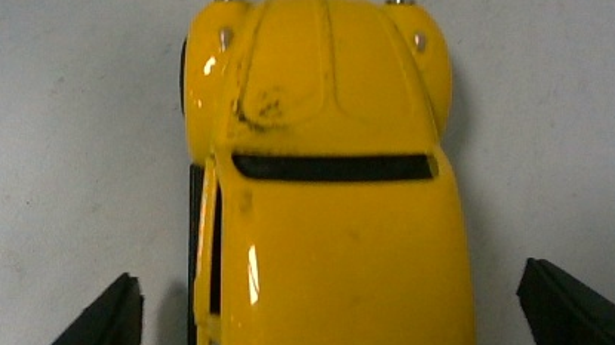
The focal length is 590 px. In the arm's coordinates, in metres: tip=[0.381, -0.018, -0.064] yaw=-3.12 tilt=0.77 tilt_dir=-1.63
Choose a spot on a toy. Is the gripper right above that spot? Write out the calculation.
Toy: pixel (325, 276)
Going straight down, the gripper lands at: (304, 279)
Offset right in the image ~ 0.000 m
Offset up in the image ~ 0.000 m
Image right, in the arm's axes = (cos(yaw), sin(yaw)) = (cos(-3.12), sin(-3.12)) = (-1.000, -0.022)
Image up, in the arm's axes = (-sin(yaw), cos(yaw)) = (0.022, -1.000)
Move = offset right * image right + offset up * image up = 0.000 * (-1.000, -0.022) + 0.000 * (0.022, -1.000) = (0.000, 0.000) m
Goal = tip + move = (0.381, -0.018) + (0.000, 0.000) = (0.381, -0.018) m
Length of the move = sqrt(0.000**2 + 0.000**2) = 0.000 m
Lined up (within 0.02 m)? 0.000 < 0.02, so yes
